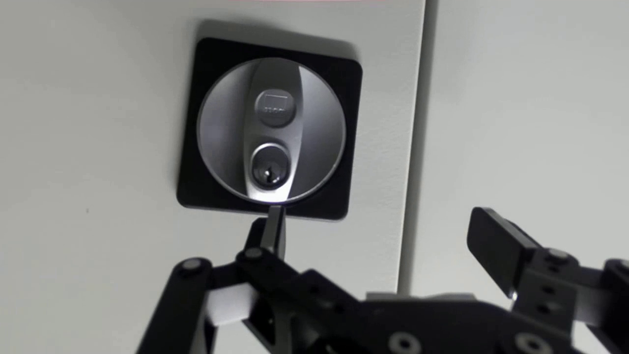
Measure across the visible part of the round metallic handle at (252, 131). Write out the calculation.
Actual span: about 7.6 cm
Edges: (196, 135), (345, 126)
Apparent span = sqrt((345 - 196)^2 + (135 - 126)^2) = 149 px
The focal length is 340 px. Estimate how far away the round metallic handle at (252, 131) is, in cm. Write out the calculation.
Depth = focal length * actual span / apparent span = 340 * 7.6 / 149 = 17.3 cm
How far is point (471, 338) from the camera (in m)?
0.075
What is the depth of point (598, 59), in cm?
20.3
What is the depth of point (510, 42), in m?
0.196
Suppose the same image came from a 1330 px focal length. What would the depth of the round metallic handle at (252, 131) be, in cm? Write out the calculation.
Depth = focal length * actual span / apparent span = 1330 * 7.6 / 149 = 67.8 cm
